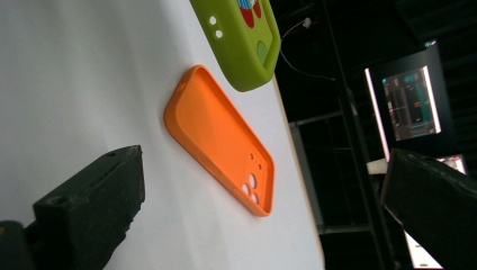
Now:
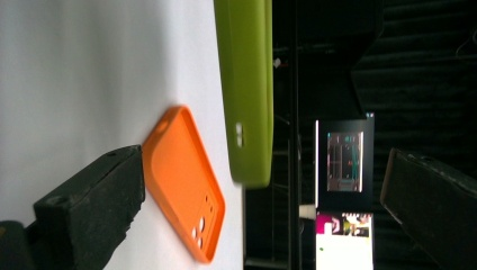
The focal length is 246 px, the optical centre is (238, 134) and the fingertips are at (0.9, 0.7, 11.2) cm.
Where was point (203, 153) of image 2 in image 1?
[232, 109]
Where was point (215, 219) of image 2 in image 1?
[266, 177]
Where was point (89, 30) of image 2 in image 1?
out of view
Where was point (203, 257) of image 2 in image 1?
[260, 210]
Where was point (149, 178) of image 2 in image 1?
[178, 133]
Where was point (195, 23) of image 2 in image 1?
out of view
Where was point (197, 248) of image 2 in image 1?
[252, 202]
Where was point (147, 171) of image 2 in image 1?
[174, 127]
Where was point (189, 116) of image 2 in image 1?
[207, 73]
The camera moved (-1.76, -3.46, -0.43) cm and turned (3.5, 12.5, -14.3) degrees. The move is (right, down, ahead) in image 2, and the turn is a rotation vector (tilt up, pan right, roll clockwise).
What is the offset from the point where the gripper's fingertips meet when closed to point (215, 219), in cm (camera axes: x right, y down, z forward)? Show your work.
Match in image 1: (266, 177)
Lens distortion: small
With the camera's turn undone = (266, 177) rotated by (-3.5, -12.5, 14.3) degrees = (199, 192)
Disparity in y = 192 − 219 = -27 px
Pixels from centre = 192 − 134 = 58 px
Depth = (focal length × move down − pixels from centre × move ahead) ÷ disparity = (246 × (-3.46) − 58 × (-0.43)) ÷ (-27) = (-851.16 − (-24.94)) ÷ (-27) = -826.22 ÷ (-27) = 30.6 cm
Right of the camera = (x − centre x) × depth ÷ focal length = (215 − 238) × 30.6 ÷ 246 = -2.9 cm
Down from the camera = (y − centre y) × depth ÷ focal length = (219 − 134) × 30.6 ÷ 246 = 10.6 cm
Offset = (right, down, depth) − fingertips = (-2.9, 10.6, 30.6) − (0.9, 0.7, 11.2) = (-3.8, 9.9, 19.4) cm
If I closed now, would that point be between the fingertips? no
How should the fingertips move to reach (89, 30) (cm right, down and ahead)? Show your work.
Match in image 1: out of view, so can't triangulate
Depth ≈ 12.7 cm
Right of the camera = (x − centre x) × depth ÷ focal length = (89 − 238) × 12.7 ÷ 246 = -7.7 cm
Down from the camera = (y − centre y) × depth ÷ focal length = (30 − 134) × 12.7 ÷ 246 = -5.4 cm
Offset = (right, down, depth) − fingertips = (-7.7, -5.4, 12.7) − (0.9, 0.7, 11.2) = (-8.6, -6.1, 1.5) cm
If I closed now, would that point be between the fingertips? no
